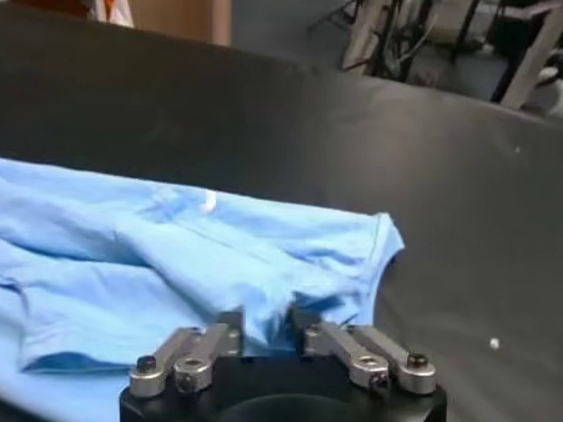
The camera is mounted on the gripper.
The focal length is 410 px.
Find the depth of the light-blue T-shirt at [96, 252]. Approx. 263 millimetres
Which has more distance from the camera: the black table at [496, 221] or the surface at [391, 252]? The black table at [496, 221]
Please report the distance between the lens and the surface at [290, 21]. Approx. 3363 millimetres
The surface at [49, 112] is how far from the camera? Approx. 408 millimetres
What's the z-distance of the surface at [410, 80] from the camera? Approx. 2735 millimetres
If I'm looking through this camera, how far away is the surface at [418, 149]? Approx. 445 millimetres
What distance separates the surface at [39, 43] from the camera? Approx. 530 millimetres
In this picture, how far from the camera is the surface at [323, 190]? Approx. 372 millimetres
